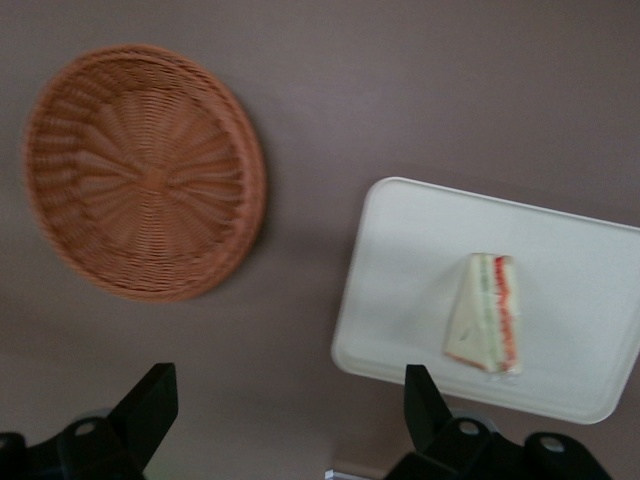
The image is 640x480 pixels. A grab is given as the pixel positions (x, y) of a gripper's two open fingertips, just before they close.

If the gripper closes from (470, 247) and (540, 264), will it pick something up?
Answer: No

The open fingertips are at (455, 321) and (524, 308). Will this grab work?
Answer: Yes

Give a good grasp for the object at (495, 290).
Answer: [[462, 315], [523, 328]]

